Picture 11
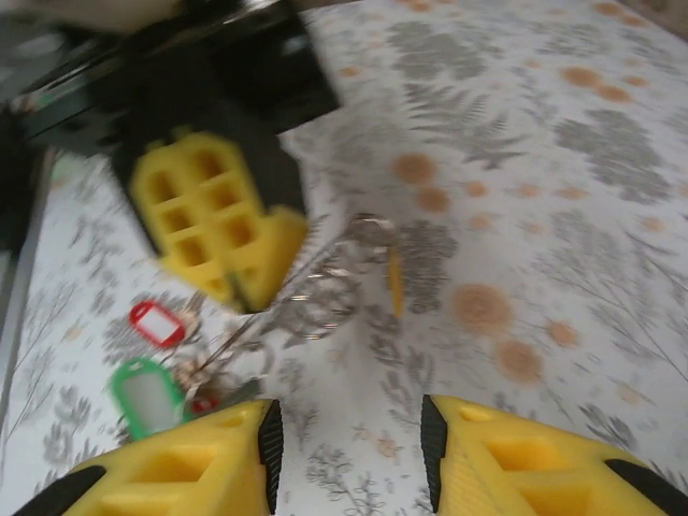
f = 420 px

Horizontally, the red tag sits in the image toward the left.
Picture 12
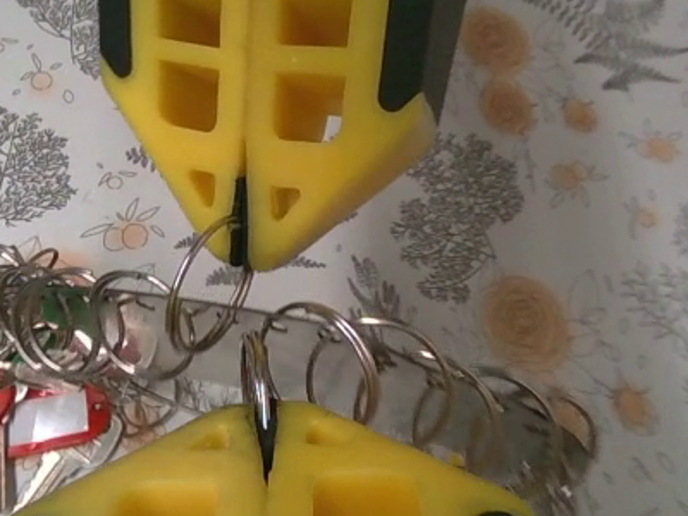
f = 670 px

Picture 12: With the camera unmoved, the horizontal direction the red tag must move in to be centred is right.
